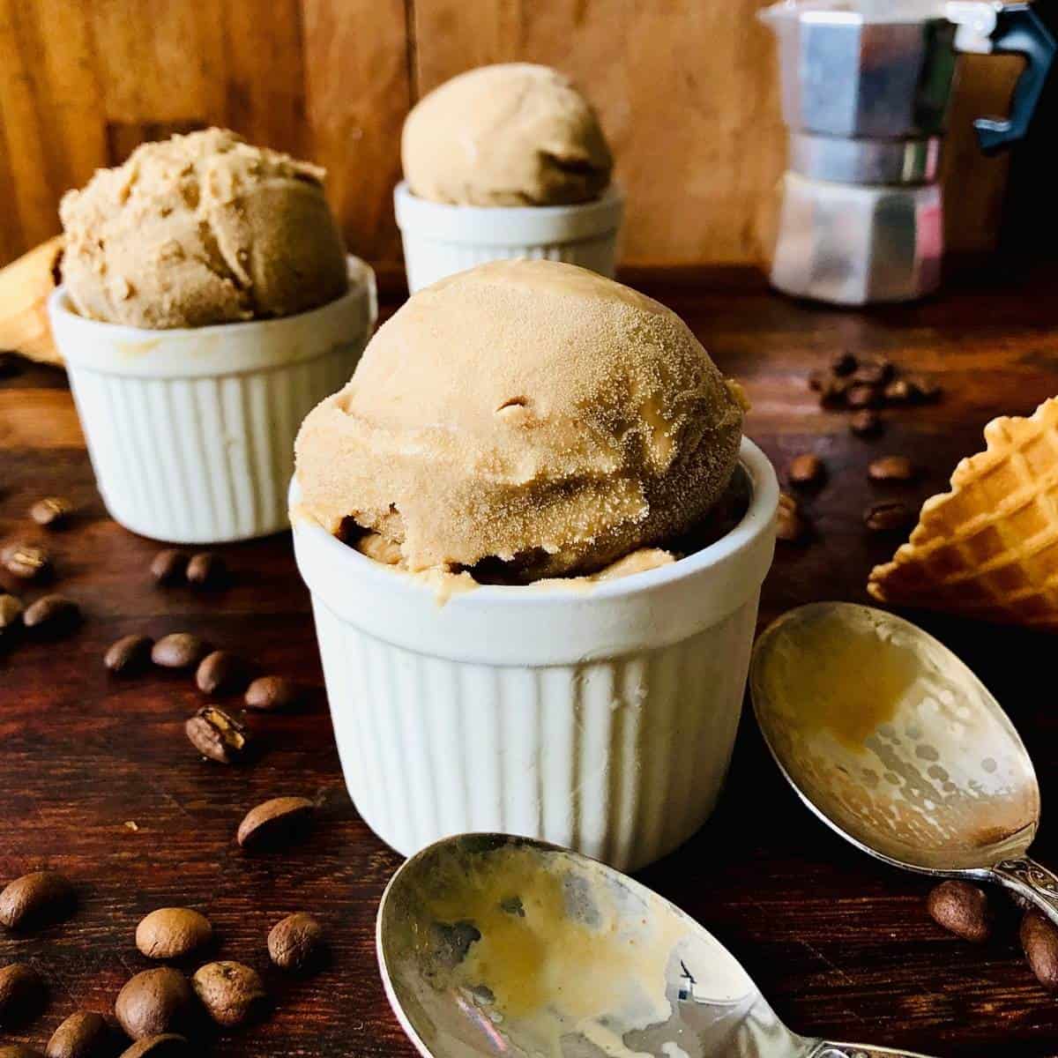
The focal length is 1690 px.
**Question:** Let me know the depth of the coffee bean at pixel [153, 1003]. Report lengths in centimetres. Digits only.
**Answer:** 22.2

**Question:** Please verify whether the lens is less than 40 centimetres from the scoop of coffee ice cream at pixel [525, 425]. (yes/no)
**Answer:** yes

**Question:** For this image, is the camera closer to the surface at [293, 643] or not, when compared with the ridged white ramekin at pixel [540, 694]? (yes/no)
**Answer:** no

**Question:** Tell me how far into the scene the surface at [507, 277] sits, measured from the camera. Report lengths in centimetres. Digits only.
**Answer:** 24.6

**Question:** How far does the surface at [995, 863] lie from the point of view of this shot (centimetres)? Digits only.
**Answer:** 24.1

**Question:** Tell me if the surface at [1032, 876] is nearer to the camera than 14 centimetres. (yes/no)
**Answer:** no

